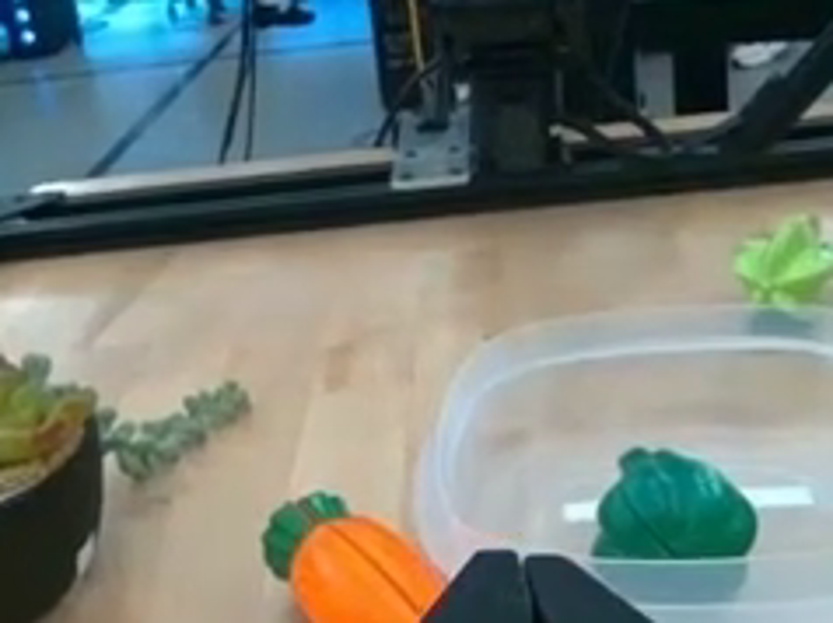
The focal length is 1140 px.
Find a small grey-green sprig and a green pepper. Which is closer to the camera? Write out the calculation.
Small grey-green sprig: at (152, 442), depth ≈ 48.4 cm
Green pepper: at (673, 509), depth ≈ 33.0 cm
Compare the depths: 33.0 < 48.4
Closer to the camera: green pepper
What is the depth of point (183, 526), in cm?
44.2
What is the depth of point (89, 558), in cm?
42.8
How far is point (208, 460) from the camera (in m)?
0.486
